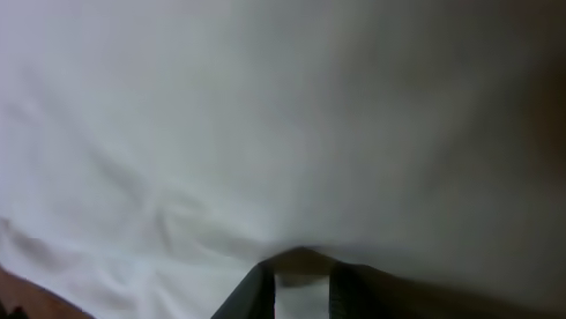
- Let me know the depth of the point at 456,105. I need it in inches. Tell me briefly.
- Along the camera's viewing axis, the point at 456,105 is 3.1 in out.
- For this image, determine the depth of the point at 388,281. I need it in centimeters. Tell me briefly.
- From the viewpoint of this photo, the point at 388,281 is 10.0 cm away.
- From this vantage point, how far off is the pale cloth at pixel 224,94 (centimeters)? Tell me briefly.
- The range from the camera to the pale cloth at pixel 224,94 is 11.5 cm.
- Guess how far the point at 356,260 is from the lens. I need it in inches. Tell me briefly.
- The point at 356,260 lies at roughly 4.1 in from the camera.
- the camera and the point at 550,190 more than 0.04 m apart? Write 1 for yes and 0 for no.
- 1
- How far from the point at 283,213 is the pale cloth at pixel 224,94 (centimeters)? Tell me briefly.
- Between the pale cloth at pixel 224,94 and the point at 283,213, the distance is 4.0 cm.
